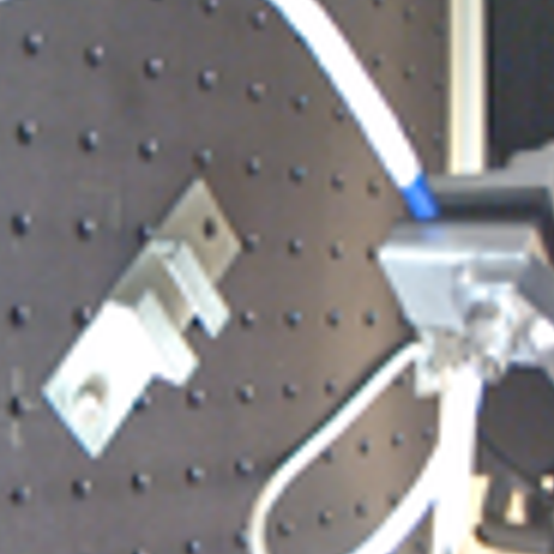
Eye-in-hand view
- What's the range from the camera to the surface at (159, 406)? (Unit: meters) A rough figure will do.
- 0.26 m
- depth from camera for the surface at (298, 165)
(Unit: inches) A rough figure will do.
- 12 in
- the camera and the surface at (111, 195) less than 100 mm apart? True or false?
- false
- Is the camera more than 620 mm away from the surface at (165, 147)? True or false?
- false
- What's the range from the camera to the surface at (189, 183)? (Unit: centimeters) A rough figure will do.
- 26 cm
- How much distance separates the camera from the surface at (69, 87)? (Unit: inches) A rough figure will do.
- 9 in
